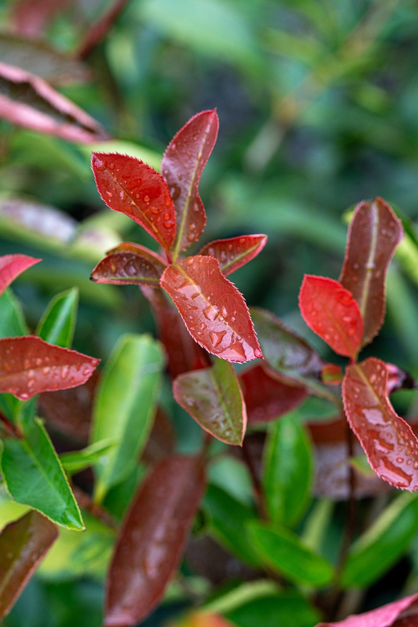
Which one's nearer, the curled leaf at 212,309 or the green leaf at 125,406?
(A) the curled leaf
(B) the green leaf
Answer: (A) the curled leaf
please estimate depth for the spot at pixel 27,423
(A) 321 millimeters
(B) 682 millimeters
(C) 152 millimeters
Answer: (A) 321 millimeters
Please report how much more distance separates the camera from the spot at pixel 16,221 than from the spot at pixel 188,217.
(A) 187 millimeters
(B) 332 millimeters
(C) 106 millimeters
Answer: (A) 187 millimeters
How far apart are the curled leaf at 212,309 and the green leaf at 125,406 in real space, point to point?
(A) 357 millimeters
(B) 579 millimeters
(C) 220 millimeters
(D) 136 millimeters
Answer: (D) 136 millimeters
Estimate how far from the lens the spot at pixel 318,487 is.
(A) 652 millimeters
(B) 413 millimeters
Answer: (B) 413 millimeters
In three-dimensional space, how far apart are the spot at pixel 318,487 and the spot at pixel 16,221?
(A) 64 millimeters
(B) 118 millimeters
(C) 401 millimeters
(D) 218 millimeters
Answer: (D) 218 millimeters
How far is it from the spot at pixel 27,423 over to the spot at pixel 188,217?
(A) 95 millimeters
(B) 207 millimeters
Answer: (A) 95 millimeters
